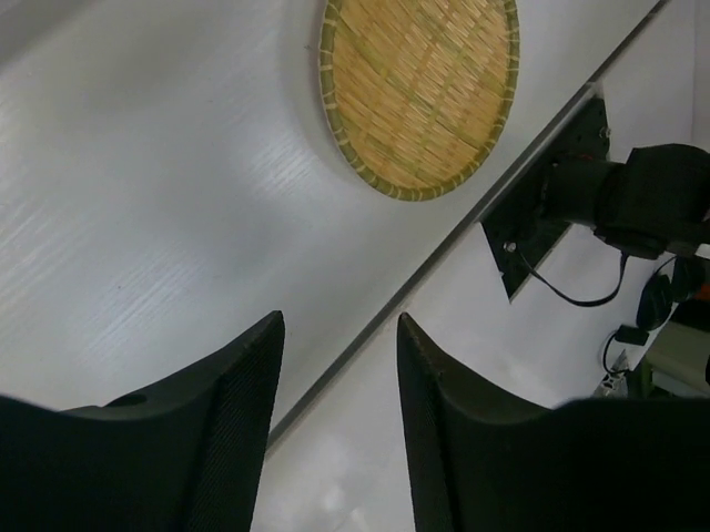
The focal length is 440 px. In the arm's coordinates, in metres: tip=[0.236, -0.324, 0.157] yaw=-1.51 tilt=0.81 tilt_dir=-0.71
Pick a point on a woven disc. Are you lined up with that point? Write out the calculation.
Woven disc: pixel (419, 89)
Going straight down, the gripper lands at: (206, 232)
Offset right in the picture ≈ 0.155 m
Offset up in the picture ≈ 0.084 m
Picture right, in the arm's axes = (cos(yaw), sin(yaw)) = (cos(-1.51), sin(-1.51)) = (0.061, -0.998)
Picture up, in the arm's axes = (-sin(yaw), cos(yaw)) = (0.998, 0.061)
Move = offset right * picture right + offset up * picture up = 0.155 * (0.061, -0.998) + 0.084 * (0.998, 0.061) = (0.093, -0.150) m
Goal = tip + move = (0.236, -0.324) + (0.093, -0.150) = (0.329, -0.474) m
Length of the move = sqrt(0.093^2 + (-0.150)^2) = 0.176 m
Lined up (within 0.02 m)? 0.176 >= 0.02, so no
